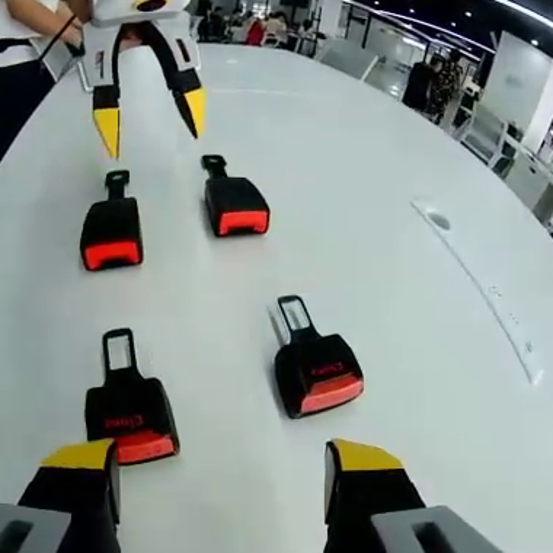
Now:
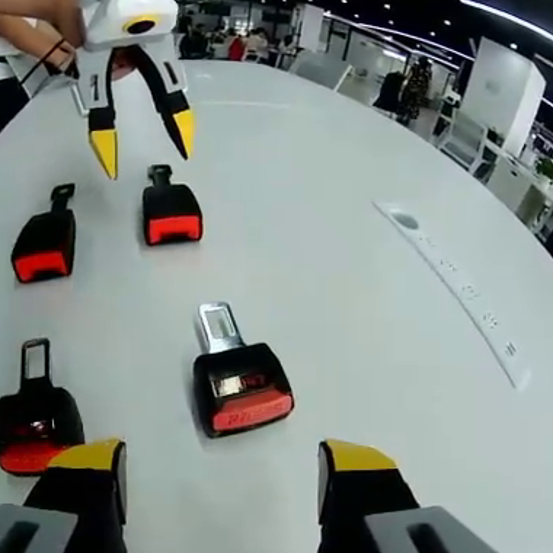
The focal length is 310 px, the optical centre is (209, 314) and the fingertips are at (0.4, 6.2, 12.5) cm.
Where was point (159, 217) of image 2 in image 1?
[229, 210]
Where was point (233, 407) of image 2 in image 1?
[318, 391]
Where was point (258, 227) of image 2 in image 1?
[313, 222]
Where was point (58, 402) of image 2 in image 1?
[150, 393]
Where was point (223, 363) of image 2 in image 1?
[305, 352]
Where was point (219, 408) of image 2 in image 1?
[306, 391]
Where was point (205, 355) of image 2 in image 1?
[288, 345]
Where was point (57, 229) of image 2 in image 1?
[125, 217]
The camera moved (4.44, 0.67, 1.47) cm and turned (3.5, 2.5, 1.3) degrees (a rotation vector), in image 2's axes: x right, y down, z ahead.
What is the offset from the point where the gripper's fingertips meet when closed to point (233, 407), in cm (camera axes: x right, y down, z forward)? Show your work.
Same point in image 1: (318, 391)
Lens distortion: too large to triangulate
Depth by eye ≈ 15.3 cm
Right of the camera = (x - centre x) × depth / focal length = (233 - 209) × 15.3 / 310 = 1.2 cm
Down from the camera = (y - centre y) × depth / focal length = (407 - 314) × 15.3 / 310 = 4.6 cm
Offset = (right, down, depth) - fingertips = (1.2, 4.6, 15.3) - (0.4, 6.2, 12.5) = (0.8, -1.6, 2.8) cm
Between the fingers? no
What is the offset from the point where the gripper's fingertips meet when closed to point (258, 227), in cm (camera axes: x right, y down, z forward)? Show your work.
Same point in image 1: (313, 222)
Lens distortion: too large to triangulate
Depth by eye ≈ 29.0 cm
Right of the camera ≈ 4.7 cm
Down from the camera ≈ -8.4 cm
Offset = (right, down, depth) - fingertips = (4.7, -8.4, 29.0) - (0.4, 6.2, 12.5) = (4.3, -14.6, 16.5) cm
Between the fingers? no
